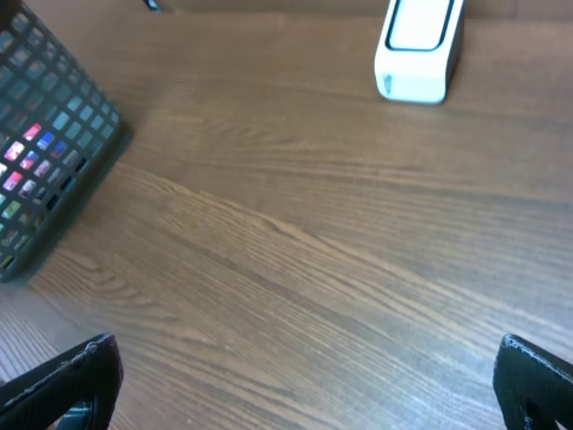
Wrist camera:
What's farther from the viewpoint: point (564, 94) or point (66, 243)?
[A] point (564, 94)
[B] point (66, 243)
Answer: B
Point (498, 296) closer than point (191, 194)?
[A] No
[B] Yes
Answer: B
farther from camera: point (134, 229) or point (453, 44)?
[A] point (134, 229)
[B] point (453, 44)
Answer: A
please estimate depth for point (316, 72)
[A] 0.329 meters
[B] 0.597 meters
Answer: B
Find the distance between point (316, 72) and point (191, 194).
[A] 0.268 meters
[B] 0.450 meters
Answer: A
